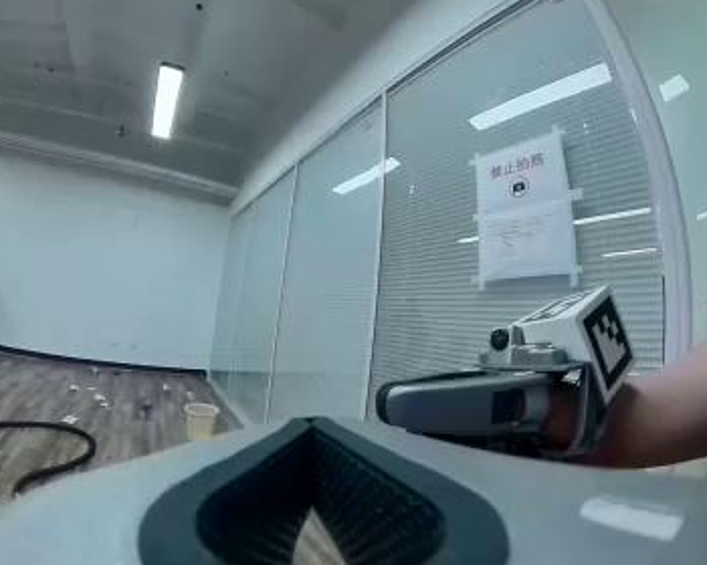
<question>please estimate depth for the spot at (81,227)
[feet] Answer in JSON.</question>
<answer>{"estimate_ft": 9.9}</answer>
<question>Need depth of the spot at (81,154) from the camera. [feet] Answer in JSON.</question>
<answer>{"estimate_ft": 8.9}</answer>
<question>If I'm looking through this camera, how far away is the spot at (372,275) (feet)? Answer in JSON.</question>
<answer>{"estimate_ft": 4.9}</answer>
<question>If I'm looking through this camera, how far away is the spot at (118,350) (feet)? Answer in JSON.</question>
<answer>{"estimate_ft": 10.8}</answer>
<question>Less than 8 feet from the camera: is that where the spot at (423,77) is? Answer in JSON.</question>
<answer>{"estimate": true}</answer>
